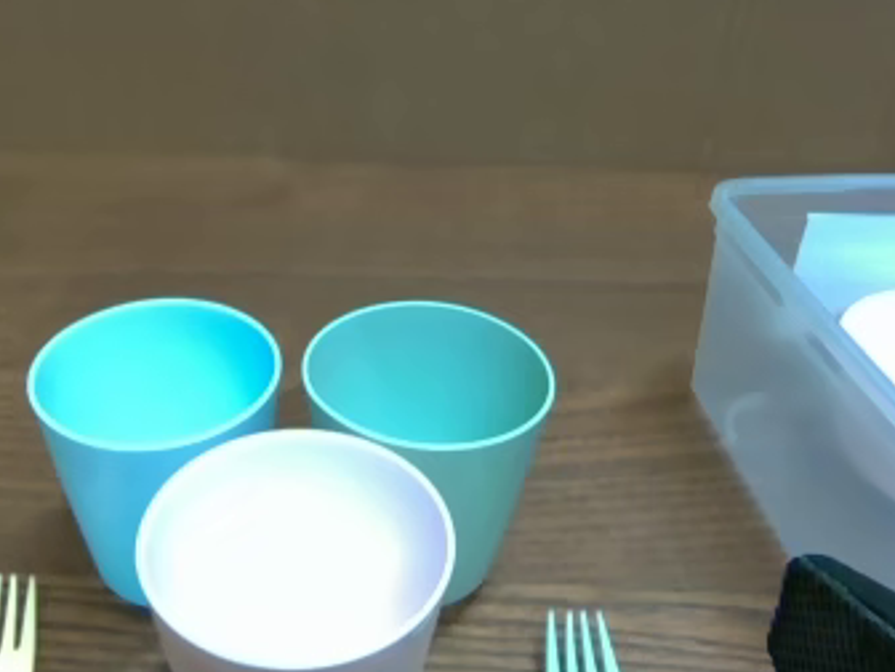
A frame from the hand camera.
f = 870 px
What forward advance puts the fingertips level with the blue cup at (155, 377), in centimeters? 18.5
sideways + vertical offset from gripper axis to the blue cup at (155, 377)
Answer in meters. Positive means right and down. [-0.070, 0.092]
